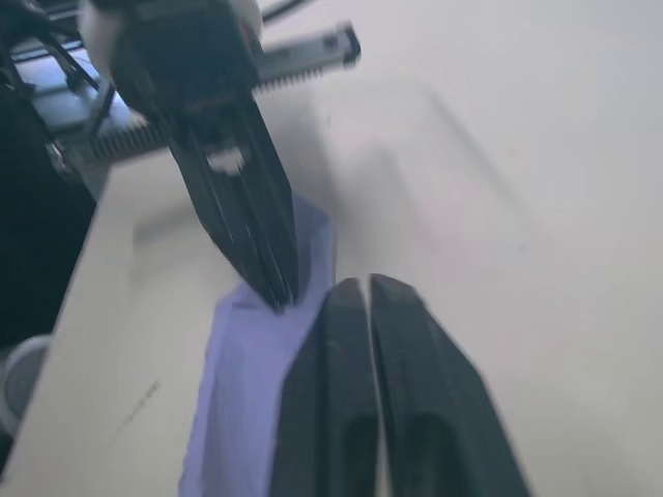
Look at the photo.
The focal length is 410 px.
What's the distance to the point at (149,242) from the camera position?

17.0 centimeters

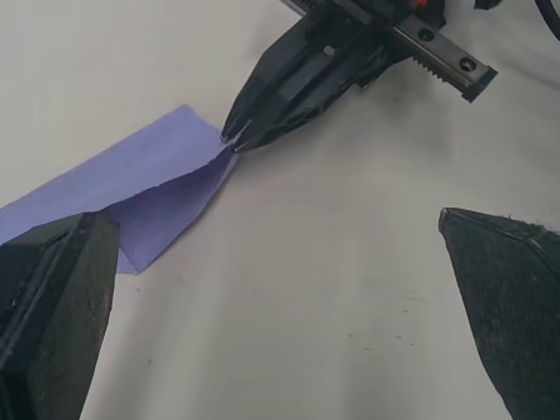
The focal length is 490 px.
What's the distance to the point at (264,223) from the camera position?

21.3 centimeters

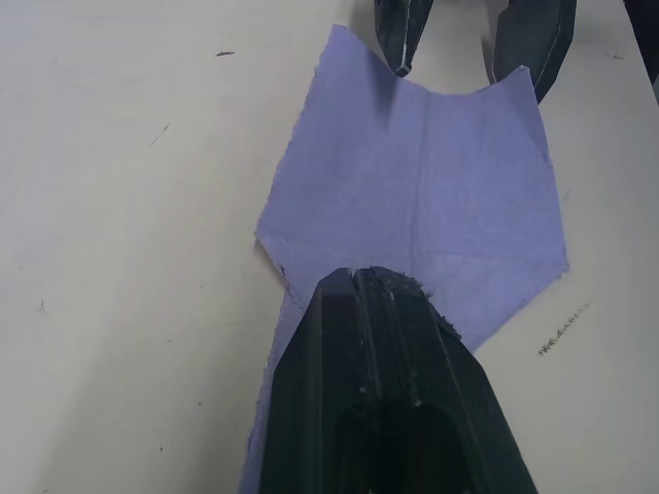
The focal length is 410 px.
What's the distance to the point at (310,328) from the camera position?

7.0 centimeters

